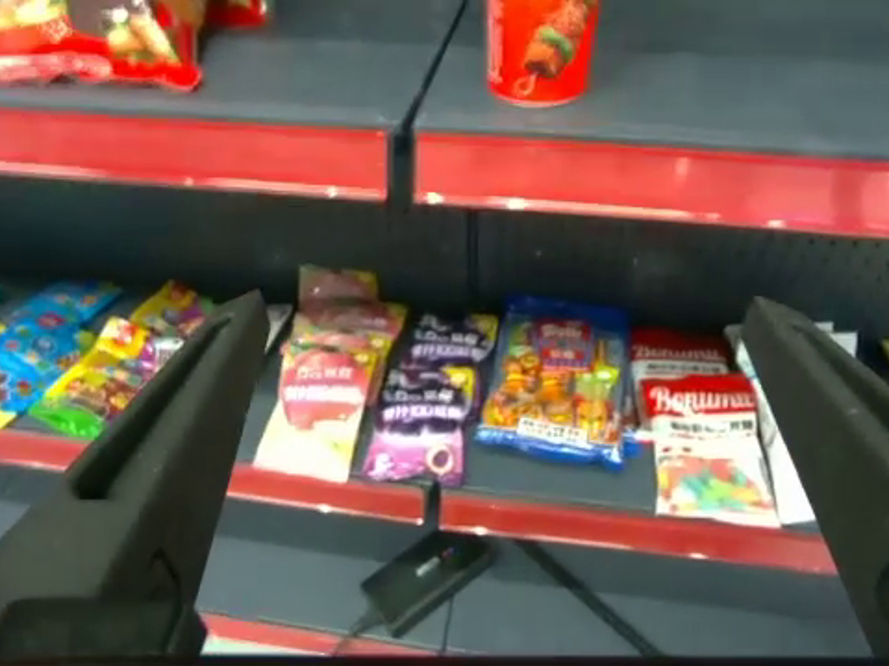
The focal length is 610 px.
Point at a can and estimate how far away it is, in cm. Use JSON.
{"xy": [541, 30], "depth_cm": 34.9}
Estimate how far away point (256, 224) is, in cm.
80.3
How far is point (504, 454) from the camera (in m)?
0.663
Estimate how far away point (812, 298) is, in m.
0.754
